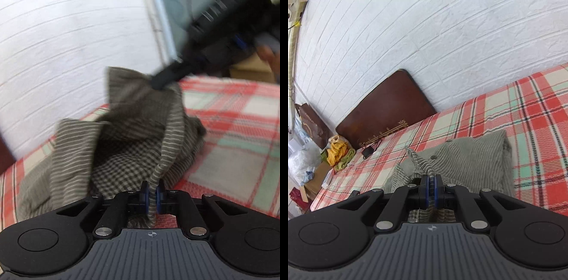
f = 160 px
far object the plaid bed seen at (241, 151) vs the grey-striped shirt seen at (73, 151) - The plaid bed
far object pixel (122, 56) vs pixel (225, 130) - Pixel (122, 56)
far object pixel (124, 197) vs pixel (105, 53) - Pixel (105, 53)
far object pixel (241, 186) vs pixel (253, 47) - Pixel (241, 186)
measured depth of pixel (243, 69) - 30.9 in
